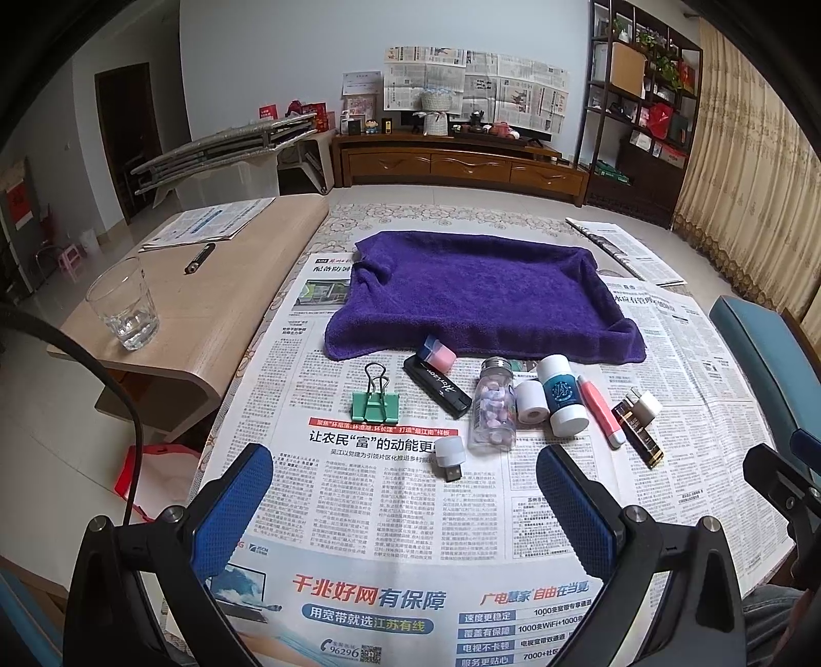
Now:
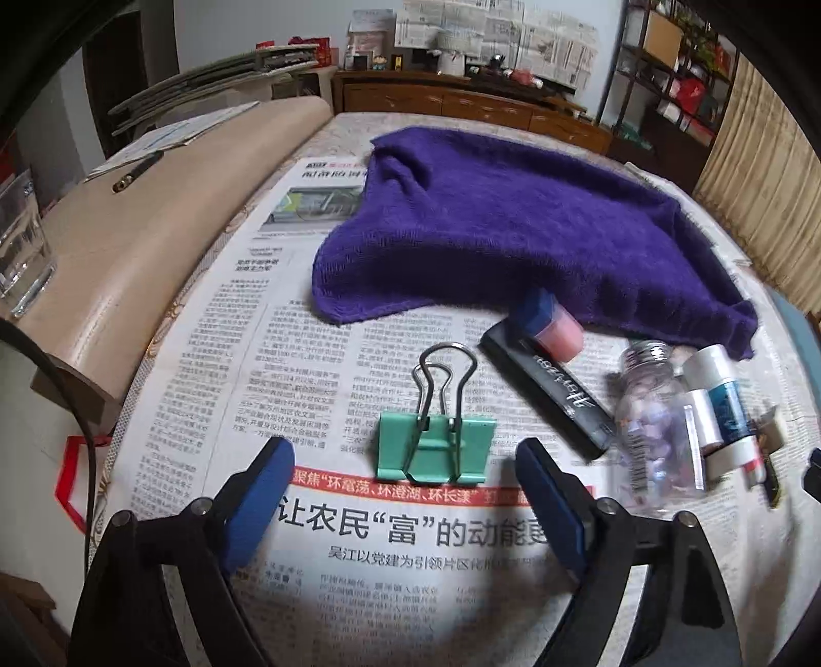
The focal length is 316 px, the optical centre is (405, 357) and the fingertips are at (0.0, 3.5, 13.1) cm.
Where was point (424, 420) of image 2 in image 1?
[369, 394]
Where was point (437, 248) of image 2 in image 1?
[381, 323]
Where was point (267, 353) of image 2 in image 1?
[304, 374]
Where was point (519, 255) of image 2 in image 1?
[420, 323]
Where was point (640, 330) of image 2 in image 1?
[506, 352]
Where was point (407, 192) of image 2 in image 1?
[370, 290]
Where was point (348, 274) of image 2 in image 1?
[341, 337]
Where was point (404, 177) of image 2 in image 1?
[369, 282]
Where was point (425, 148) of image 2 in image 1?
[388, 250]
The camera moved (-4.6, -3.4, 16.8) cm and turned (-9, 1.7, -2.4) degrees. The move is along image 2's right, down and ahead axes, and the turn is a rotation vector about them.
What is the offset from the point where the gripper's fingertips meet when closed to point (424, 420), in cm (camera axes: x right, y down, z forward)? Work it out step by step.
In image 1: (369, 394)
Lens distortion: small
Without the rotation = (369, 394) rotated by (9, -1.7, 2.4) degrees = (359, 343)
Disparity in y = 343 - 420 = -77 px
Pixels from centre = 343 - 357 = -14 px
Depth = (focal length × move down - pixels from centre × move ahead) / disparity = (316 × (-3.4) - (-14) × 16.8) / (-77) = (-1074.4 - (-235.2)) / (-77) = -839.2 / (-77) = 10.9 cm
Right of the camera = (x - centre x) × depth / focal length = (424 - 405) × 10.9 / 316 = 0.7 cm
Down from the camera = (y - centre y) × depth / focal length = (420 - 357) × 10.9 / 316 = 2.2 cm
Offset = (right, down, depth) - fingertips = (0.7, 2.2, 10.9) - (0.0, 3.5, 13.1) = (0.7, -1.3, -2.2) cm
If I closed now, would that point be between the fingertips? no
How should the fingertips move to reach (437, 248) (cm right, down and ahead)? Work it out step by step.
In image 1: (381, 323)
Lens distortion: small
Without the rotation = (381, 323) rotated by (9, -1.7, 2.4) degrees = (373, 270)
Disparity in x = 373 - 437 = -64 px
Pixels from centre = 373 - 405 = -32 px
Depth = (focal length × move right - pixels from centre × move ahead) / disparity = (316 × (-4.6) - (-32) × 16.8) / (-64) = (-1453.6 - (-537.6)) / (-64) = -916 / (-64) = 14.3 cm
Right of the camera ≈ 1.5 cm
Down from the camera ≈ -5.1 cm
Offset = (right, down, depth) - fingertips = (1.5, -5.1, 14.3) - (0.0, 3.5, 13.1) = (1.5, -8.6, 1.2) cm
If I closed now, would that point be between the fingertips? no
